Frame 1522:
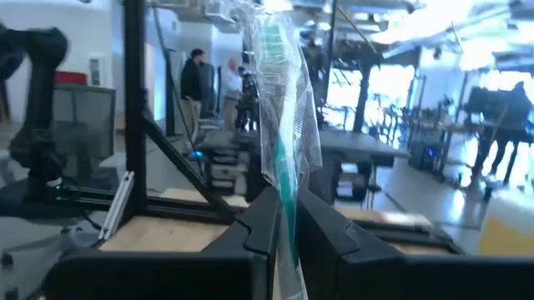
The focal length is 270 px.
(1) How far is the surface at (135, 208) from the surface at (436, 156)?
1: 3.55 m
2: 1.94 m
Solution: 1: 3.55 m
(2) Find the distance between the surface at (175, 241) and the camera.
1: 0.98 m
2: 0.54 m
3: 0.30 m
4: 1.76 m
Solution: 2: 0.54 m
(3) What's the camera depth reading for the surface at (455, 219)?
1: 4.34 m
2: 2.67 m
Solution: 2: 2.67 m
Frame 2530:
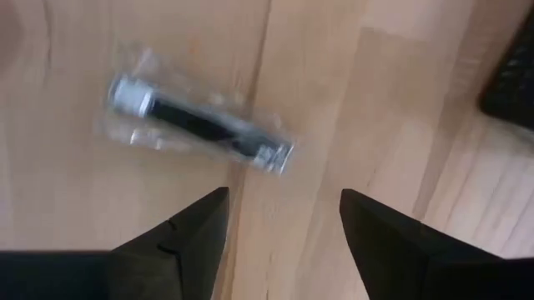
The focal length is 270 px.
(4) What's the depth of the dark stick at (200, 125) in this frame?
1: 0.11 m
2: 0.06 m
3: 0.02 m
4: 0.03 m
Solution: 1: 0.11 m
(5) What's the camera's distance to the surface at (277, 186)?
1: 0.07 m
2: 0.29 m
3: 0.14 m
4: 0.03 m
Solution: 3: 0.14 m
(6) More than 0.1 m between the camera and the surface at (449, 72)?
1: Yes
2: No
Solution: 1: Yes
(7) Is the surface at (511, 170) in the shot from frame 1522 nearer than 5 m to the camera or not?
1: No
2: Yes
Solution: 2: Yes
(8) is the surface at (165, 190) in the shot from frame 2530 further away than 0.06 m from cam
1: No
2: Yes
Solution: 2: Yes
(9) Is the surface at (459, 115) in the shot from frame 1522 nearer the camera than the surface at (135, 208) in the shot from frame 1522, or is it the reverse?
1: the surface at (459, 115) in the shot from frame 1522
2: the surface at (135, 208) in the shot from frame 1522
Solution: 2: the surface at (135, 208) in the shot from frame 1522
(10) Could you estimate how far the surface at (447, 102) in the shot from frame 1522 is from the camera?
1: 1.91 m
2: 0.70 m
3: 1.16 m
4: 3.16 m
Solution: 4: 3.16 m
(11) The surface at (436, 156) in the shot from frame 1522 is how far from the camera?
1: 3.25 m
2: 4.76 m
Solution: 1: 3.25 m
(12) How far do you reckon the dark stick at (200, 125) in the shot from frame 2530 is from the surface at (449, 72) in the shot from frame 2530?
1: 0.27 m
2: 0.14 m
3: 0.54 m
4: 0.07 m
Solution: 2: 0.14 m
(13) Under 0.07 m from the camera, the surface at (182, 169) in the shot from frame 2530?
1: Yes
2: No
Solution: 2: No
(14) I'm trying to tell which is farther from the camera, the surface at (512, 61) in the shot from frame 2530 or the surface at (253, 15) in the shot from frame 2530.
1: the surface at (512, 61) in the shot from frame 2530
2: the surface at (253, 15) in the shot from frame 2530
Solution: 1: the surface at (512, 61) in the shot from frame 2530
